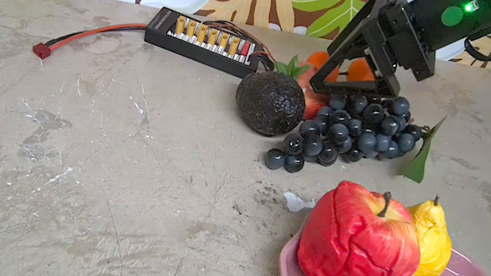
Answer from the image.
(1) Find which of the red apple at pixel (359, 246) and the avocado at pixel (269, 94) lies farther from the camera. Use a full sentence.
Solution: Comparing how far the red apple at pixel (359, 246) and the avocado at pixel (269, 94) are from the camera, the farther is the avocado.
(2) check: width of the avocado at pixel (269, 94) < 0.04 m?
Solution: no
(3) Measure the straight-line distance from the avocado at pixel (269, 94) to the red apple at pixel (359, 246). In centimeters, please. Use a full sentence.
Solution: In the real scene, the avocado at pixel (269, 94) and the red apple at pixel (359, 246) are separated by 17 cm, point to point.
